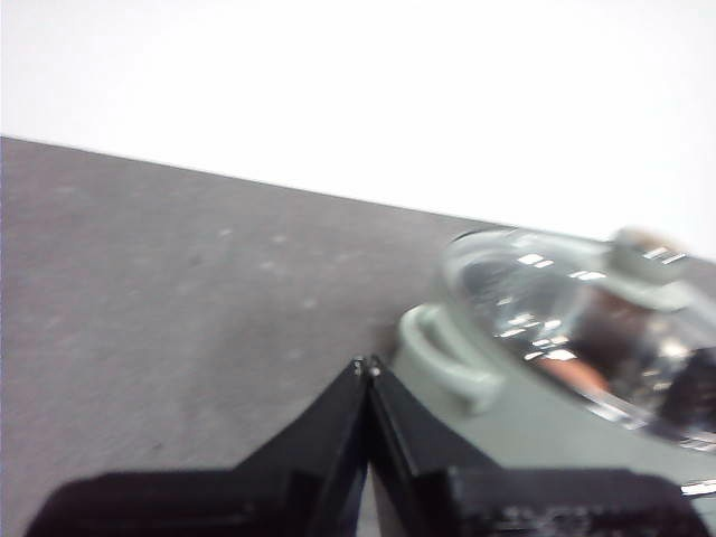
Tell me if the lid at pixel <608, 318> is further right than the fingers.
Yes.
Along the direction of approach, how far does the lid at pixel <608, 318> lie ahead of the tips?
18.8 cm.
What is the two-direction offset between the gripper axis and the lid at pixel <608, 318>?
15.9 cm right; 7.6 cm down.
